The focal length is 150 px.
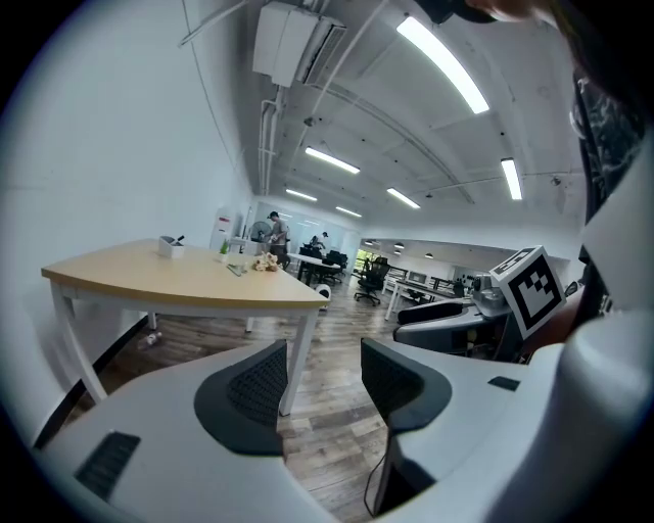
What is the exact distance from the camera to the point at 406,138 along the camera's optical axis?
223.3cm

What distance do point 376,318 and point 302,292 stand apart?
2.474 m

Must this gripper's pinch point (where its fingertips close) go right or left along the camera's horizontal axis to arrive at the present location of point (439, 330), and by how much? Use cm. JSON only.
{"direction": "right", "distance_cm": 10.7}

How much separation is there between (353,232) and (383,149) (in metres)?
3.121

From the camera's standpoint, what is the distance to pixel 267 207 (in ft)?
17.619

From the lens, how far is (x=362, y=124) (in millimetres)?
2518

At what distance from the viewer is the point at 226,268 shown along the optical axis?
2.282 feet

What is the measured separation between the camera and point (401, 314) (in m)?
0.221

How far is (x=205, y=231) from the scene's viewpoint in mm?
2155

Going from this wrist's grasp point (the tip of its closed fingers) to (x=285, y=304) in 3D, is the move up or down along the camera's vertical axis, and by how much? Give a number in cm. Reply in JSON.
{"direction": "down", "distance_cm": 9.0}

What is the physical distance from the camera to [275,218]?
152.10 inches

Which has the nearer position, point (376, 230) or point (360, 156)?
point (360, 156)

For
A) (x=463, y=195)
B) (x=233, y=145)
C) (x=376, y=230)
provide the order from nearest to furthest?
1. (x=233, y=145)
2. (x=463, y=195)
3. (x=376, y=230)

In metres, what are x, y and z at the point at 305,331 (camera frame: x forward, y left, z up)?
(0.606, 0.089, -0.283)

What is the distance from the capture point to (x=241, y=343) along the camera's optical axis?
120.7cm

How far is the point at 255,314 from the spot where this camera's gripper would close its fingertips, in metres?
0.438

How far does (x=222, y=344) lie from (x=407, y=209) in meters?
6.544

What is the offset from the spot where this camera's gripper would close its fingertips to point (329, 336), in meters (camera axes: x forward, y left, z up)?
(1.628, -0.028, -0.823)

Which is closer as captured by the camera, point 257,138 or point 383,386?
point 383,386

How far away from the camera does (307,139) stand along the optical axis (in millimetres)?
3405

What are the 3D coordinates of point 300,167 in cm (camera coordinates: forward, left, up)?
(488.6, 90.5, 342.9)

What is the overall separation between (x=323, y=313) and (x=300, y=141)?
336.9cm

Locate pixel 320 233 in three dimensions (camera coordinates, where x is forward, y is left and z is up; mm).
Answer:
(5557, 226, 1108)

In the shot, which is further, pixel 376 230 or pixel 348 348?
pixel 376 230

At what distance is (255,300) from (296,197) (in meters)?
5.765

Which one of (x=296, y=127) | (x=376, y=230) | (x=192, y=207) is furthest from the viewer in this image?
(x=376, y=230)

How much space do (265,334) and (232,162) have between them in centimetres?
313.8
